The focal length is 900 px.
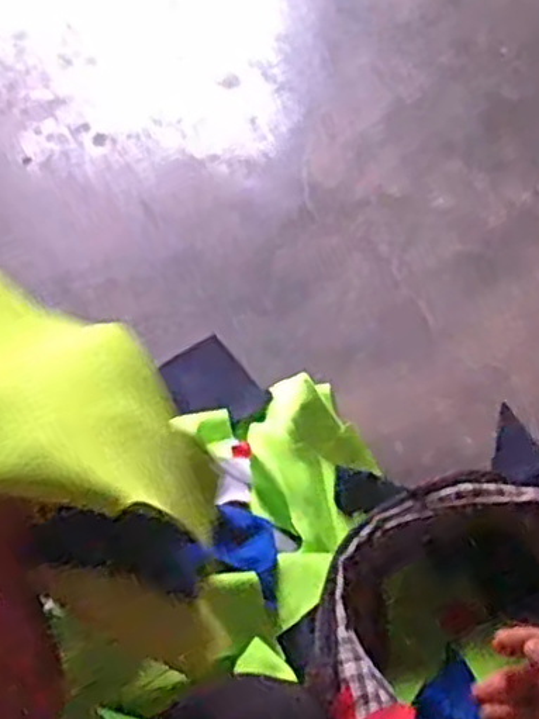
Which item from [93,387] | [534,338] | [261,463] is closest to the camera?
[93,387]

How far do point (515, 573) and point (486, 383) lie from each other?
0.330 m

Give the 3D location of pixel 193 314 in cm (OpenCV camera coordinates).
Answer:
(-8.6, -4.8, 111.0)

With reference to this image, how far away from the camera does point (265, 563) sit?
31.60 inches

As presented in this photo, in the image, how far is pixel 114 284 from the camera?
1.128 meters

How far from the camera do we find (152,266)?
114.1 centimetres

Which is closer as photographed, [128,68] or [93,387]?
[93,387]

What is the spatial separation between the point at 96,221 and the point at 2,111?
222 mm

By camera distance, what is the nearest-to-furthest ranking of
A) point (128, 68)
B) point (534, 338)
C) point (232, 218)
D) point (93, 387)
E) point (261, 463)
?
1. point (93, 387)
2. point (261, 463)
3. point (534, 338)
4. point (232, 218)
5. point (128, 68)

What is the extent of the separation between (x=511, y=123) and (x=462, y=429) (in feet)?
1.586

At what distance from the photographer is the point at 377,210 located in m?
1.178

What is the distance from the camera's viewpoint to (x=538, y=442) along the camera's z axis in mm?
981

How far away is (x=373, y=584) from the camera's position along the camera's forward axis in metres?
0.761

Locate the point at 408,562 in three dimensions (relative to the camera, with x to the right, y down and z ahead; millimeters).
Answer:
(121, 176, 762)

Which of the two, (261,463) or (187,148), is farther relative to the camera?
(187,148)

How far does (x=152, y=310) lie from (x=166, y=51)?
407 mm

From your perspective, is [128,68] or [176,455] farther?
[128,68]

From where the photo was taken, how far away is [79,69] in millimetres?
1318

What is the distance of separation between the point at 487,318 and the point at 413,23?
509mm

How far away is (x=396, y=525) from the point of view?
0.767 meters

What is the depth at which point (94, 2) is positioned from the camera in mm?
1378

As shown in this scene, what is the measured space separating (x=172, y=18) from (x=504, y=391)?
715mm

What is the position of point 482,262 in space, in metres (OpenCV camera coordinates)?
(0.265, -0.118, 1.134)
